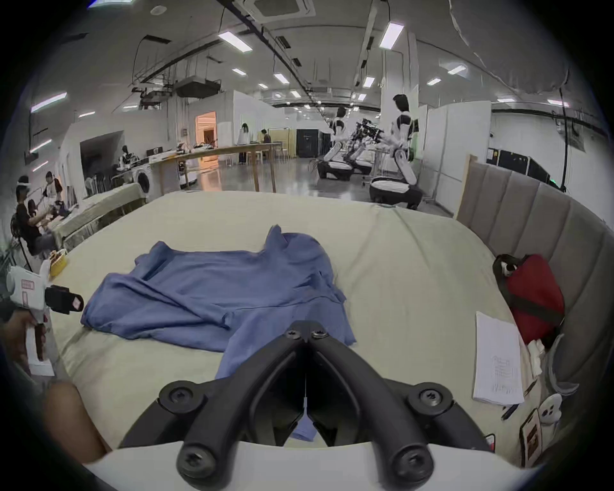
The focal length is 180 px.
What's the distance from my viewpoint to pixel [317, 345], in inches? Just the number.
3.2
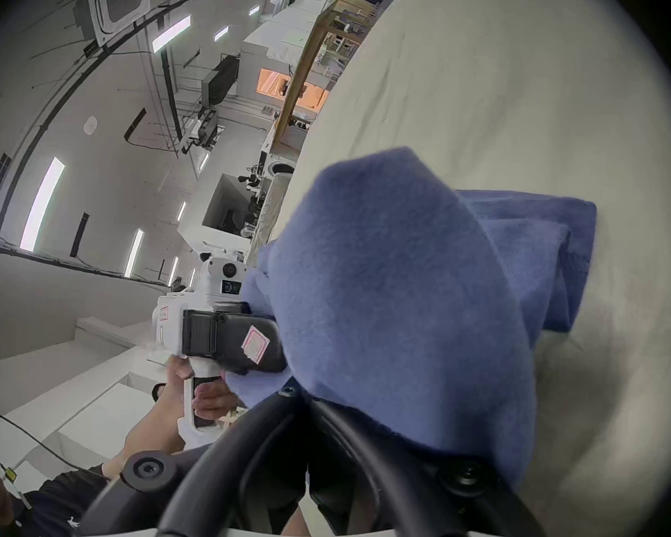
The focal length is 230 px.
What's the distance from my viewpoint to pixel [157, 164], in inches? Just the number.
202.4
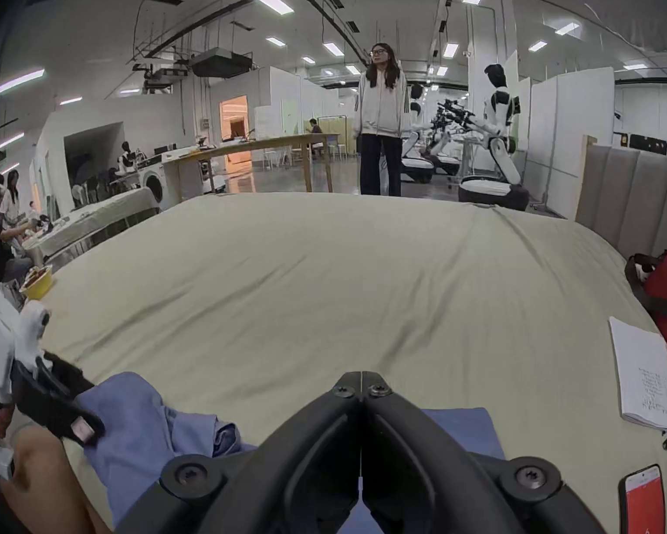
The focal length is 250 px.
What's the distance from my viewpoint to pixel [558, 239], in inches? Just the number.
20.5
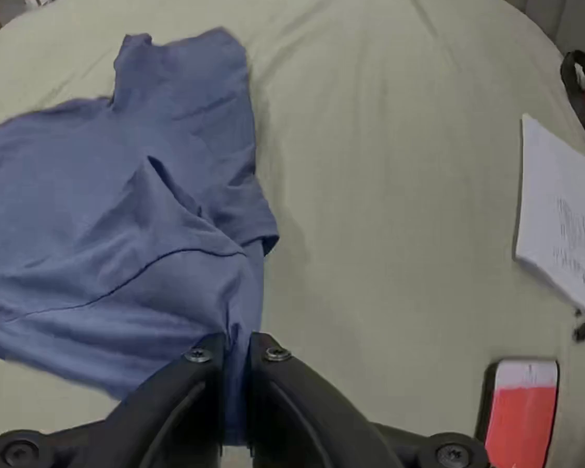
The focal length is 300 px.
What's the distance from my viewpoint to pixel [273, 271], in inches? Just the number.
8.0
